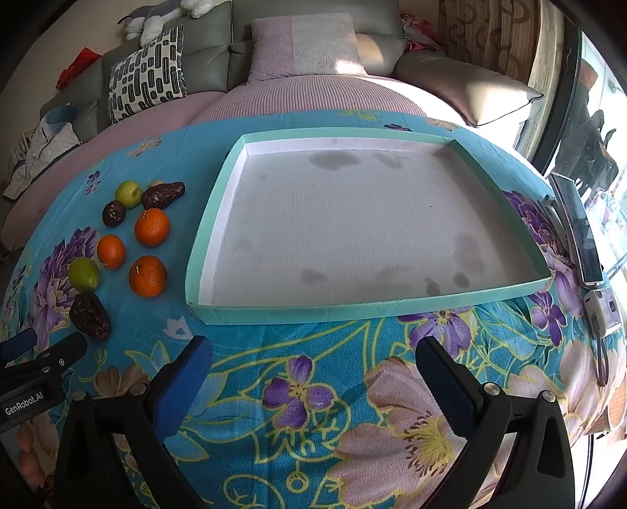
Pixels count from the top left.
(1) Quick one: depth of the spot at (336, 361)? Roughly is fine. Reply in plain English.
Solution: Around 14 centimeters.
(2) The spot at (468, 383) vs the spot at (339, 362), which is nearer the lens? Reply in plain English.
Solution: The spot at (468, 383) is nearer.
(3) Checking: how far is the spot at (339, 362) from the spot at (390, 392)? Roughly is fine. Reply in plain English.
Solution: They're about 4 centimeters apart.
